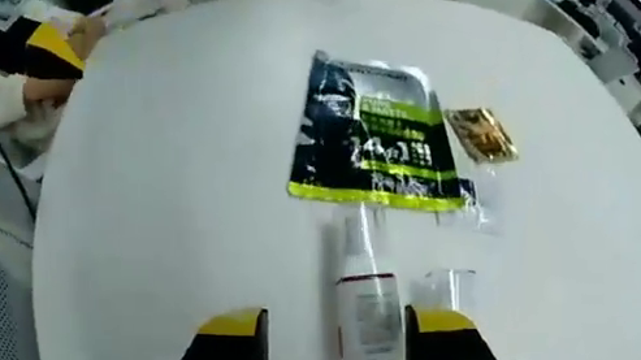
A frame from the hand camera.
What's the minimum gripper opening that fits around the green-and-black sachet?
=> Approximately 0.118 meters.
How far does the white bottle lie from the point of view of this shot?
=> Approximately 0.108 meters.
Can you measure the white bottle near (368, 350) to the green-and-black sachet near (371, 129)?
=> Approximately 0.152 meters.
